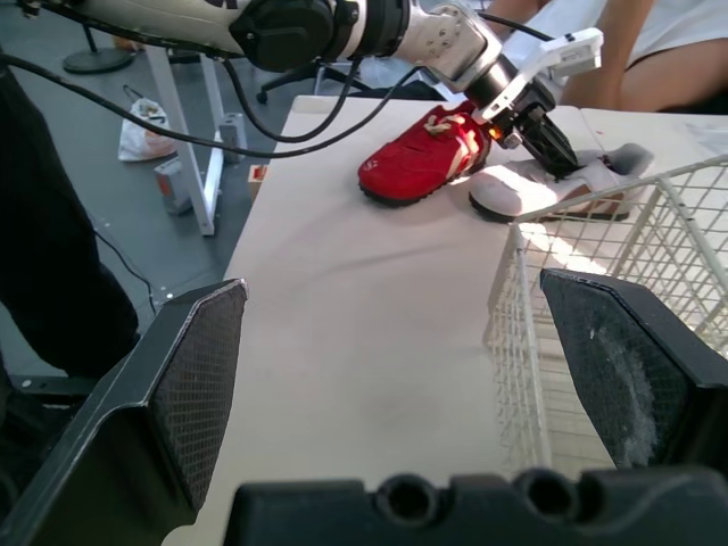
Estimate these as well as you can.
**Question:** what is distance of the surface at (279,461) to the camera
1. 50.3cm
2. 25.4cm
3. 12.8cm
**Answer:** 2

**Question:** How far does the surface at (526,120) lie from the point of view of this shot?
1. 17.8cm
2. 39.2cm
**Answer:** 2

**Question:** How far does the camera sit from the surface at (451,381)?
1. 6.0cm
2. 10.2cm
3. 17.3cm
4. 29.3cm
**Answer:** 4

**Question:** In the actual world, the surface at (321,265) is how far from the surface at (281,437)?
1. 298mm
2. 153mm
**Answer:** 2

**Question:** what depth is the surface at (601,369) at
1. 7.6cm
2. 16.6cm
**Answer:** 1

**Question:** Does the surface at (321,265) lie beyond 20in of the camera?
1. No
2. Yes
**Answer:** 1

